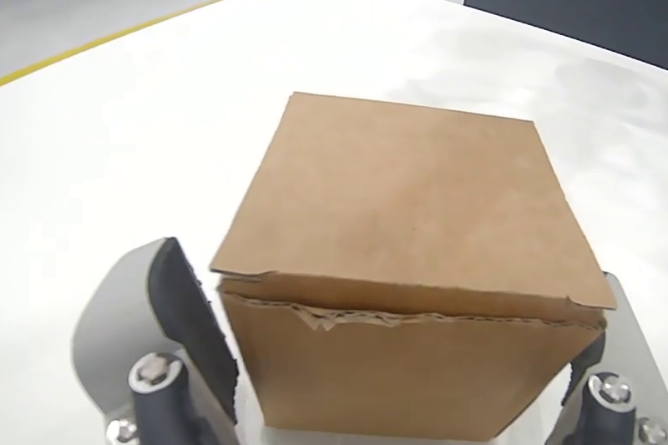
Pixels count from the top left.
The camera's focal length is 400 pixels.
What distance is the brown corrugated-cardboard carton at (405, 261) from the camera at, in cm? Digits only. 8.9
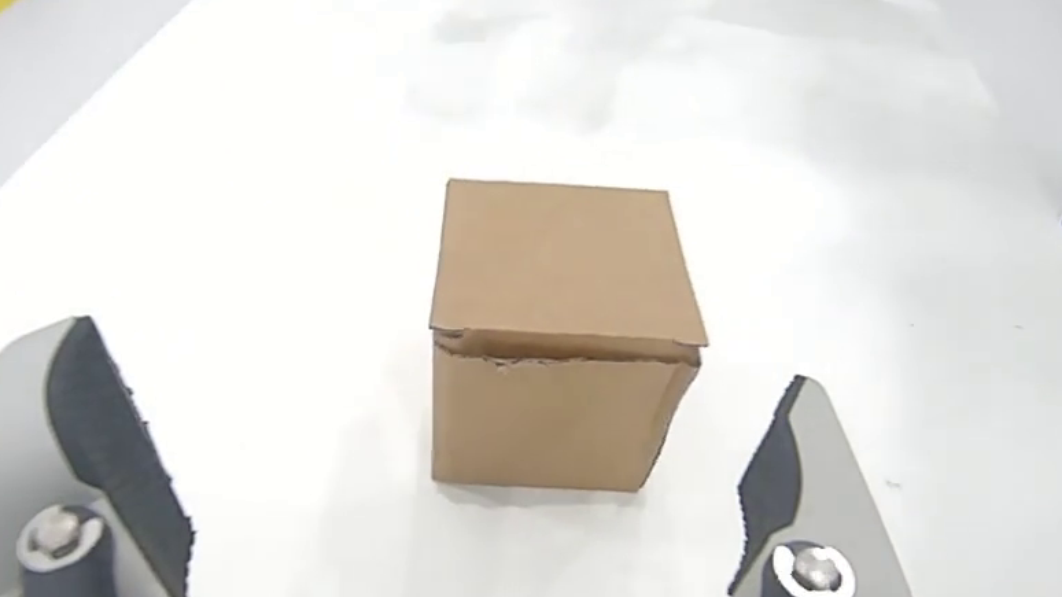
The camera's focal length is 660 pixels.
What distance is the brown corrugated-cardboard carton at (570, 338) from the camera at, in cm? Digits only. 19.3
